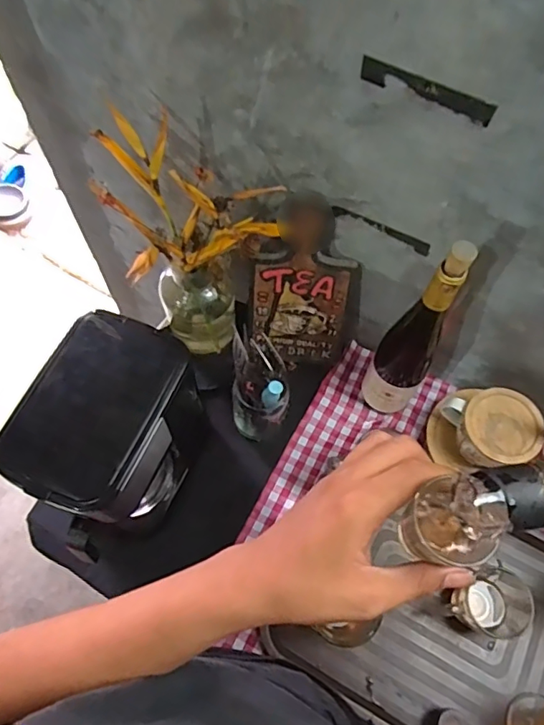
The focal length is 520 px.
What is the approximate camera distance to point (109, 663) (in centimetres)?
31.5

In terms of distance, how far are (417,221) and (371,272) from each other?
0.408 feet

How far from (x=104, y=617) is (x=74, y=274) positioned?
172.6cm

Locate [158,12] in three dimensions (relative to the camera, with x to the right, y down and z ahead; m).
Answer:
(-0.111, -0.342, 0.513)

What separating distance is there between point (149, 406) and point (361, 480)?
10.95 inches

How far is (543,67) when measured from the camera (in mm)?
387

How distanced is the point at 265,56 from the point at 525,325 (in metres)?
0.412

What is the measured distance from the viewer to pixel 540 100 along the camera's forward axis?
407 millimetres

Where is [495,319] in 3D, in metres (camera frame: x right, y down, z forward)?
(0.272, -0.053, 0.638)

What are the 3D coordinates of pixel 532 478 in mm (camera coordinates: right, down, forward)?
(125, 56, 252)

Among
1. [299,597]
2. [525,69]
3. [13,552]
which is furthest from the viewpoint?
[13,552]

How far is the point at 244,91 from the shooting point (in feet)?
1.768

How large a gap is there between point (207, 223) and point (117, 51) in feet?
0.675

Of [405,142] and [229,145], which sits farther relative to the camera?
[229,145]

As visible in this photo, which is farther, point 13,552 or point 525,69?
point 13,552

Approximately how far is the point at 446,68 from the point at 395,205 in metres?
0.159

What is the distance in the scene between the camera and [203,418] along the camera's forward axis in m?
0.762

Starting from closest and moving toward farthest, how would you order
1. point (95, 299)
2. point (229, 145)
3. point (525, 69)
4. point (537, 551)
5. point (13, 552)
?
1. point (525, 69)
2. point (229, 145)
3. point (537, 551)
4. point (13, 552)
5. point (95, 299)

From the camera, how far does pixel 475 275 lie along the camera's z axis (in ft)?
1.941

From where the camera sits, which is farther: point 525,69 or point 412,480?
point 525,69

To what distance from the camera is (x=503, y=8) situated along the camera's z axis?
1.215 ft

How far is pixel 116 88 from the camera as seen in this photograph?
0.623 metres

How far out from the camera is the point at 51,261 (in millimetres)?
1878
